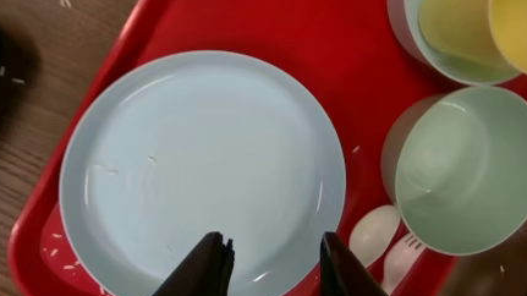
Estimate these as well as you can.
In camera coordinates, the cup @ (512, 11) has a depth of 0.244 meters.
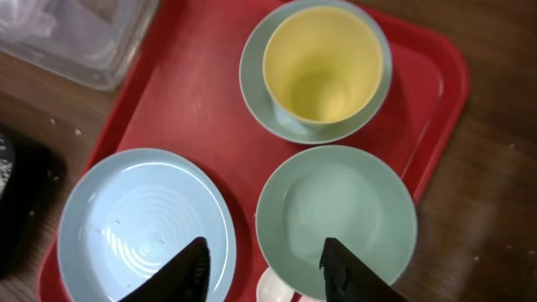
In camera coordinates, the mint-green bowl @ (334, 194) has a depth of 0.251 meters.
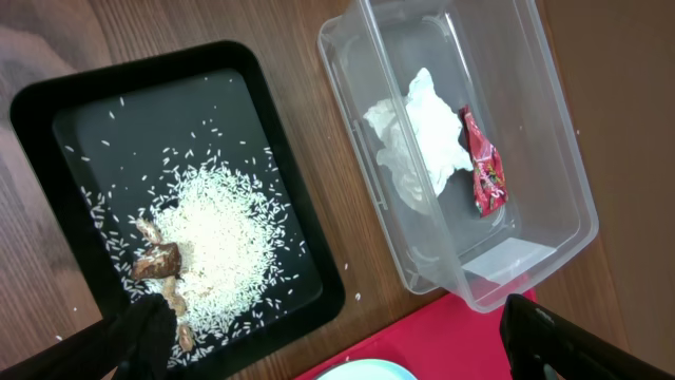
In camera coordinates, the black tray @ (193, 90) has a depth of 0.320 meters.
